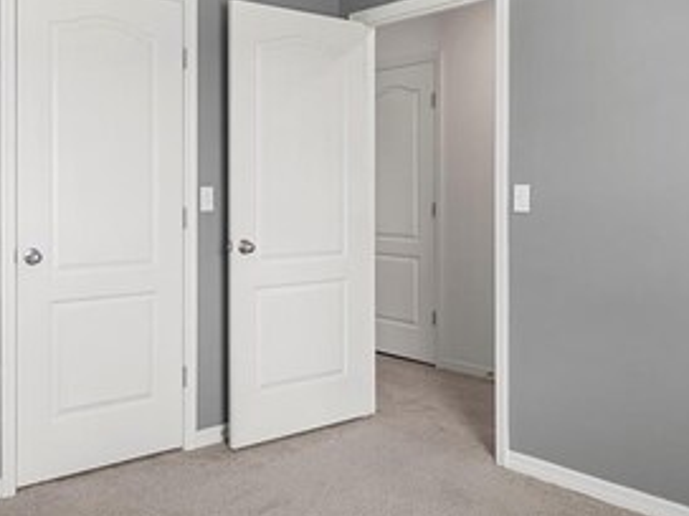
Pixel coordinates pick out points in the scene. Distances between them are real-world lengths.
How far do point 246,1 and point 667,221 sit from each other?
81.7 inches

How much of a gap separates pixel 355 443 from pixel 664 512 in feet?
4.21

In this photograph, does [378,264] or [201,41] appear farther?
[378,264]

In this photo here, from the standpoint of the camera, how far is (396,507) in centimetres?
292

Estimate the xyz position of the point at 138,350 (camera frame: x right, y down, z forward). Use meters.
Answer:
(-0.91, 0.40, 3.23)

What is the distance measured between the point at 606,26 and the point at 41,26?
7.27ft

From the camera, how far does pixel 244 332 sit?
11.4ft

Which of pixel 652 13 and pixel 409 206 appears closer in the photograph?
pixel 652 13

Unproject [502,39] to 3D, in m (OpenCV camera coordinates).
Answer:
(0.67, -0.95, 3.26)

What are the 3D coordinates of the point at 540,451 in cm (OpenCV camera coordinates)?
(79, 79, 332)

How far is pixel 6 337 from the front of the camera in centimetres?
282

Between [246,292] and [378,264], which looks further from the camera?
[378,264]

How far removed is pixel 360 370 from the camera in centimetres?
396

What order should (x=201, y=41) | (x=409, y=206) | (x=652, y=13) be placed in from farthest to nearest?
(x=409, y=206) > (x=201, y=41) > (x=652, y=13)

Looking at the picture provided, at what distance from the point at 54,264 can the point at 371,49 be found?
1.97 metres

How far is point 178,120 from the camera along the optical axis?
327 cm

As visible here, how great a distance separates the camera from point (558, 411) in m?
3.24

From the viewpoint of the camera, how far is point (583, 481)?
3171 millimetres

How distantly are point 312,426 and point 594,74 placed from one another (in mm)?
2053

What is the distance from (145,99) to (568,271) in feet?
6.26

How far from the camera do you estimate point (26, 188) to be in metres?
2.83

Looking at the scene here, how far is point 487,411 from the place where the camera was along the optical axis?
13.8 ft

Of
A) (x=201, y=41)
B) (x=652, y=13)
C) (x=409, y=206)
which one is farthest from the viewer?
(x=409, y=206)
